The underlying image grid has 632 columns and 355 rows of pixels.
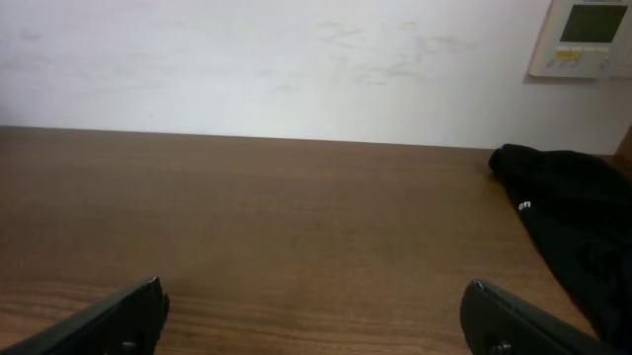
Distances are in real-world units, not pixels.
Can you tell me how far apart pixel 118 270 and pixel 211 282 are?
99mm

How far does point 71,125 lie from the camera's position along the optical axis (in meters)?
0.645

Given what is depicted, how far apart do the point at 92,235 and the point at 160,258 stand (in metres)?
0.101

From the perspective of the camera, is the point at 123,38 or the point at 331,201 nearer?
the point at 331,201

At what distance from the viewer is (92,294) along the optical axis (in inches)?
11.73

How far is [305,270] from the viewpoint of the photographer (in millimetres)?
331

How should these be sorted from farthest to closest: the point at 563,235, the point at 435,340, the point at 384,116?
the point at 384,116 > the point at 563,235 > the point at 435,340

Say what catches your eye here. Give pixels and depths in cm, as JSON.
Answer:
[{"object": "wall controller", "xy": [588, 35], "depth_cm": 50.9}, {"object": "white wall", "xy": [277, 59], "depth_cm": 56.4}]

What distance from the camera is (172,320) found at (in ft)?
0.907

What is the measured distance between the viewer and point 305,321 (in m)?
0.279

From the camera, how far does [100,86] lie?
0.603 metres

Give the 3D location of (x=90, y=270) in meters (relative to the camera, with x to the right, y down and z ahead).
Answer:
(-0.227, 0.096, 0.323)

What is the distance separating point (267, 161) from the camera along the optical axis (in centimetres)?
54.6

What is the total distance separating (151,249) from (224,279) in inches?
3.89

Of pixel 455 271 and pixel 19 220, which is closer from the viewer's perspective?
pixel 455 271

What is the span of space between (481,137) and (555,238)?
11.12 inches

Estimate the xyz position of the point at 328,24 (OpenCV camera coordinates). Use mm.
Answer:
(25, -255, 533)

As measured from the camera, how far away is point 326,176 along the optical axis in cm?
50.7
